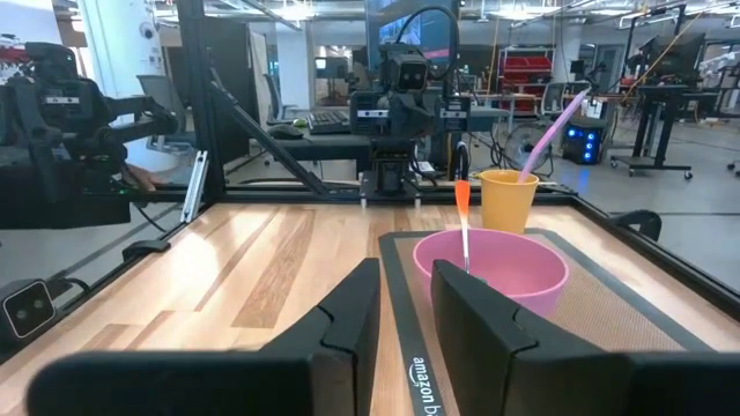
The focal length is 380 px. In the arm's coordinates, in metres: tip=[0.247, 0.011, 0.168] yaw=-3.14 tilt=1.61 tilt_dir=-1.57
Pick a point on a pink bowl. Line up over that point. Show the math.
Pink bowl: at (523, 269)
Going straight down, the gripper lands: below the picture
Error right in the picture: about 0.160 m
Error up in the picture: about 0.277 m
Picture right, in the arm's axes = (cos(yaw), sin(yaw)) = (cos(-3.14), sin(-3.14)) = (-1.000, -0.002)
Picture up, in the arm's axes = (-sin(yaw), cos(yaw)) = (0.002, -1.000)
Move = error right * picture right + error up * picture up = 0.160 * (-1.000, -0.002) + 0.277 * (0.002, -1.000) = (-0.159, -0.277) m
New position = tip + move = (0.247, 0.011) + (-0.159, -0.277) = (0.088, -0.266) m
Distance to move = sqrt((-0.159)^2 + (-0.277)^2) = 0.319 m
Lined up before moving (within 0.02 m)? 0.319 >= 0.02, so no
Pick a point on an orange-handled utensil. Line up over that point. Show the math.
Orange-handled utensil: at (460, 185)
Going straight down, the gripper lands: below the picture
Error right in the picture: about 0.104 m
Error up in the picture: about 0.362 m
Picture right, in the arm's axes = (cos(yaw), sin(yaw)) = (cos(-3.14), sin(-3.14)) = (-1.000, -0.002)
Picture up, in the arm's axes = (-sin(yaw), cos(yaw)) = (0.002, -1.000)
Move = error right * picture right + error up * picture up = 0.104 * (-1.000, -0.002) + 0.362 * (0.002, -1.000) = (-0.103, -0.362) m
New position = tip + move = (0.247, 0.011) + (-0.103, -0.362) = (0.144, -0.351) m
Distance to move = sqrt((-0.103)^2 + (-0.362)^2) = 0.376 m
Lined up before moving (within 0.02 m)? 0.376 >= 0.02, so no
